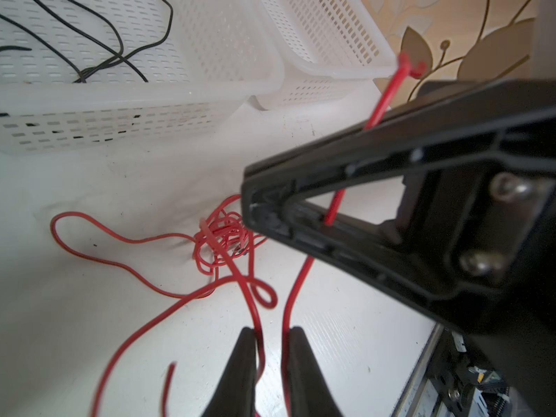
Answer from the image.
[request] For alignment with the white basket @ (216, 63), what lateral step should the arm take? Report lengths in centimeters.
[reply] My estimate is 6.4 cm left.
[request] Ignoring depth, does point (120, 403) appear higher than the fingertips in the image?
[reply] No.
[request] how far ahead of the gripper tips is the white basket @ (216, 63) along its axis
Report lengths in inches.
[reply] 10.4 in forward.
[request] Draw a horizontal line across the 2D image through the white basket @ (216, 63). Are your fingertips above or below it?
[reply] The fingertips appear below the white basket @ (216, 63) in the 2D image.
